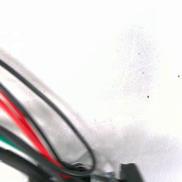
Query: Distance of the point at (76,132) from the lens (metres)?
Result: 0.089 m from the camera.
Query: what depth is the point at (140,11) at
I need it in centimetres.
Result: That's 7.8 cm.
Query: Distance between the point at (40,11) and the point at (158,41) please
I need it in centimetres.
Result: Around 6.2 cm.
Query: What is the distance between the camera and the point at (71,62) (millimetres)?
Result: Depth: 79 mm.
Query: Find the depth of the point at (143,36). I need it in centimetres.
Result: Close to 8.2 cm.
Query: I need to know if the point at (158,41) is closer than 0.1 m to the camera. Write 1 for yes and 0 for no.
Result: 1
